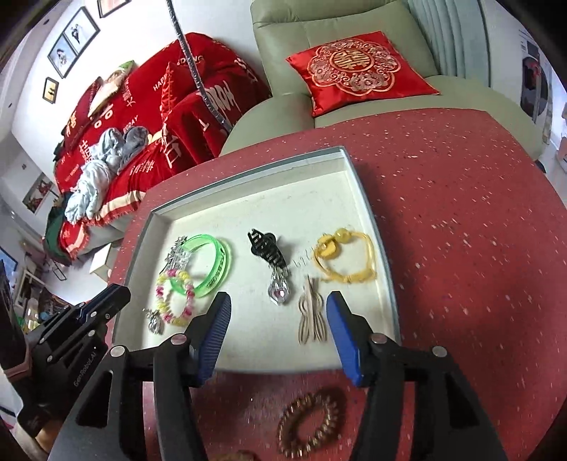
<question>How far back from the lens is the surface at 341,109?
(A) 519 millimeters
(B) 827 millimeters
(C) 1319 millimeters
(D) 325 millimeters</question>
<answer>(A)</answer>
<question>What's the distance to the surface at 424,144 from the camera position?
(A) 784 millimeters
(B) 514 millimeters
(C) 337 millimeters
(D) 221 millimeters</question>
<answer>(D)</answer>
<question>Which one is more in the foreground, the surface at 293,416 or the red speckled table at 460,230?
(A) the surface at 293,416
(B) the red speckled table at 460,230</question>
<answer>(A)</answer>
